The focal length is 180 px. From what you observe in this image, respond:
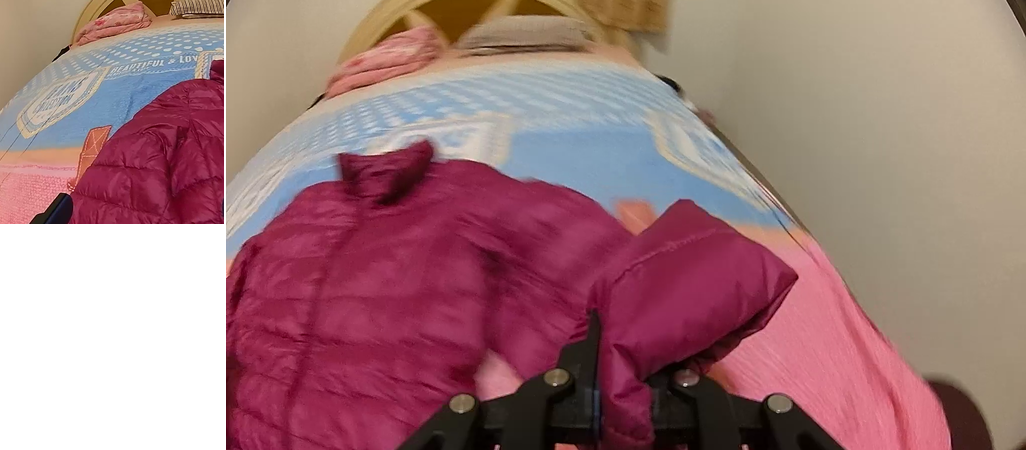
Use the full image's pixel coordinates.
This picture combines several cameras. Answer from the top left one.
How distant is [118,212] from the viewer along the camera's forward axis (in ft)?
0.535

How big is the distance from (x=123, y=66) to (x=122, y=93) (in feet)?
0.645

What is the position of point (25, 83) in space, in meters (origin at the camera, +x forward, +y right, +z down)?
(1.827, -0.963, -0.345)

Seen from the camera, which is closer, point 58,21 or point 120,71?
point 120,71

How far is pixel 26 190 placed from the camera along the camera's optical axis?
0.920ft

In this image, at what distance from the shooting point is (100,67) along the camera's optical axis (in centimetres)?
65.0

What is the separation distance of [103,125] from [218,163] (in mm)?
227

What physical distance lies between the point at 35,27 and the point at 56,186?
2.163 meters

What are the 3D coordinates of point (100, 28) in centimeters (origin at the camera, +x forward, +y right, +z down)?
(124.2, -10.6, -61.9)

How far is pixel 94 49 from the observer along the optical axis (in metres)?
0.998

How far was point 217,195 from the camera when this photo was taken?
0.135 metres

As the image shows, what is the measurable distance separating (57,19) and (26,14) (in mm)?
464

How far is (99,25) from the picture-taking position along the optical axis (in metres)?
1.242

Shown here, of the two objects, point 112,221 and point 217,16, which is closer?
point 112,221

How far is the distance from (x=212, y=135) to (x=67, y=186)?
0.726ft

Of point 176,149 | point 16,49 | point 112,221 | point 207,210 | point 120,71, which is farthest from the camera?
point 16,49

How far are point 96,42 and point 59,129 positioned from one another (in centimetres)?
89.2

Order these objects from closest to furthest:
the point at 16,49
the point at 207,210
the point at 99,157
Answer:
1. the point at 207,210
2. the point at 99,157
3. the point at 16,49

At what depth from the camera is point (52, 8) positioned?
1.698m

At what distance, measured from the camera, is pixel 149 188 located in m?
0.163

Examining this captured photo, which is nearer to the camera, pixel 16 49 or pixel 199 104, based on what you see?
pixel 199 104

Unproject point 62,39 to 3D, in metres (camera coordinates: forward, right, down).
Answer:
(1.888, -0.577, -0.832)

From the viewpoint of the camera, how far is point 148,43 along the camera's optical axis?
74.2 centimetres
